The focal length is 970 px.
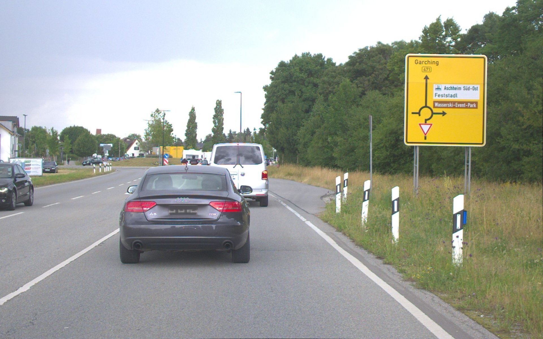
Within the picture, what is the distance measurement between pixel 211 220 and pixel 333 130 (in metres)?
65.4

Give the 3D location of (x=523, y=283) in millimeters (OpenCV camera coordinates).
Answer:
(3046, 1398, 11621)

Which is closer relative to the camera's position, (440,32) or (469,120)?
(469,120)

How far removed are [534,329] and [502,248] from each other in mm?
8251

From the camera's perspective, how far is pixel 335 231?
20.0 meters

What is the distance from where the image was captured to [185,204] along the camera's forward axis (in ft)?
41.7

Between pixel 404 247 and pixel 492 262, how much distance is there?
1.50 meters

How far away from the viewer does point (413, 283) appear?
1171 cm

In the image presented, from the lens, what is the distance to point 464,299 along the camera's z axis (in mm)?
10040

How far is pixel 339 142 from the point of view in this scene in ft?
250

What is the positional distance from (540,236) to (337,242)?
3532 millimetres

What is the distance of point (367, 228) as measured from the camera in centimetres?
2002

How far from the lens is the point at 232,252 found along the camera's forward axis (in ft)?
42.6

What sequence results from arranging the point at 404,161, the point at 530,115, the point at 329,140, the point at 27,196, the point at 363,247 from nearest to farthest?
the point at 363,247 → the point at 27,196 → the point at 530,115 → the point at 404,161 → the point at 329,140

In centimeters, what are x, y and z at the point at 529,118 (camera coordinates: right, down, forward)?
(1058, -193, 3950)

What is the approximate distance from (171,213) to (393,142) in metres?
49.4

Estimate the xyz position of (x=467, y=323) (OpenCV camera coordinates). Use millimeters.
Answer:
(1801, 1425, 8834)

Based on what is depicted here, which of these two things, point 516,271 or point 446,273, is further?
point 516,271

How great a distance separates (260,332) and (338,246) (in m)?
8.44

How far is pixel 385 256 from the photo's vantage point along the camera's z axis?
47.7 feet

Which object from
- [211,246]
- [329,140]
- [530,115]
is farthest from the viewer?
[329,140]

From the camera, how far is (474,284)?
446 inches

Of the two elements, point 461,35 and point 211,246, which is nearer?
point 211,246
